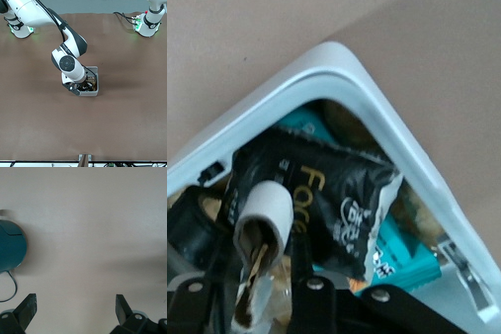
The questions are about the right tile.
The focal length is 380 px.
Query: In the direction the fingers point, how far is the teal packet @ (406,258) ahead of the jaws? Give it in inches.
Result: 0.7
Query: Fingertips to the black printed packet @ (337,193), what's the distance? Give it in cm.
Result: 4.3
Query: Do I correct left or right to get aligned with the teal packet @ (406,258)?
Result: right
